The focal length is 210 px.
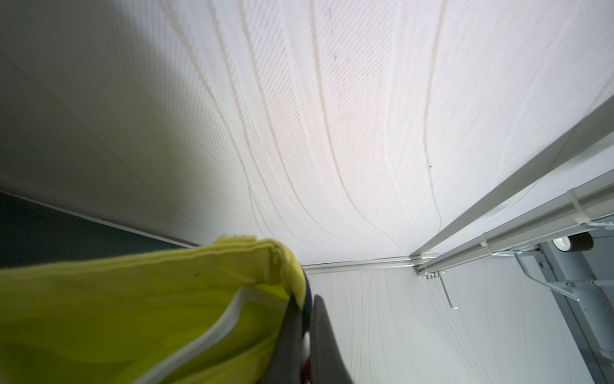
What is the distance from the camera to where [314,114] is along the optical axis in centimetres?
15.8

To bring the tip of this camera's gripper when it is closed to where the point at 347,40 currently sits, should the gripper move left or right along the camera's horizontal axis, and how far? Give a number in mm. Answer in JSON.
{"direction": "right", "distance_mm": 23}

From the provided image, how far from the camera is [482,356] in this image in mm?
674

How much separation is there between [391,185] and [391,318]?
69.4 cm

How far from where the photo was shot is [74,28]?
4.17 inches

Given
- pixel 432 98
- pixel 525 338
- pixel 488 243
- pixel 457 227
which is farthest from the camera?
pixel 525 338

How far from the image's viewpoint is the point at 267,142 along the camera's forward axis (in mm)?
187

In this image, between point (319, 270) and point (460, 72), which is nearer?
point (460, 72)

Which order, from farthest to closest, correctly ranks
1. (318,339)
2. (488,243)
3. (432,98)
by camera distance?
(488,243)
(432,98)
(318,339)

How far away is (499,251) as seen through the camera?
332 millimetres

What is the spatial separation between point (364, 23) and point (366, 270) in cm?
84.7

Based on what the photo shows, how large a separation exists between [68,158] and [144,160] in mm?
66

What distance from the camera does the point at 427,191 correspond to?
28.2cm

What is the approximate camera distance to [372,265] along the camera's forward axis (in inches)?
31.93

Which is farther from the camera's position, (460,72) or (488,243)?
(488,243)

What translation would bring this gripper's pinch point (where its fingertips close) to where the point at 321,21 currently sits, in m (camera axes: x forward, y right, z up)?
(0.009, 0.008, 0.125)

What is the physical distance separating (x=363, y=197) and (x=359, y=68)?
19.3cm

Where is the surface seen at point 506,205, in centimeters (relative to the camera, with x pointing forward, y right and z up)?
(32.9, 31.0, -2.8)

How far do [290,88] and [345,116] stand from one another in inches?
1.87

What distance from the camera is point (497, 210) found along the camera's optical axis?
348mm

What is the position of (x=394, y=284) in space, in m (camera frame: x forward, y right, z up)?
(0.795, 0.333, -0.342)

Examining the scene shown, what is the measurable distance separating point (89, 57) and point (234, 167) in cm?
12.3

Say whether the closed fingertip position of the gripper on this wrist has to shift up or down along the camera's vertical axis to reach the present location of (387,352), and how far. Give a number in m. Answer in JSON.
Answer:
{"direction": "down", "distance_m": 0.480}

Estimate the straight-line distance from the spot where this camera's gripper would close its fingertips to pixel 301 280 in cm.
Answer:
1.8

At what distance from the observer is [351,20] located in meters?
0.104

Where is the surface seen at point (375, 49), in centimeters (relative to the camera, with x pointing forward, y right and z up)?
(11.6, 3.9, 6.9)

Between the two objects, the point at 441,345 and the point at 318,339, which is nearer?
the point at 318,339
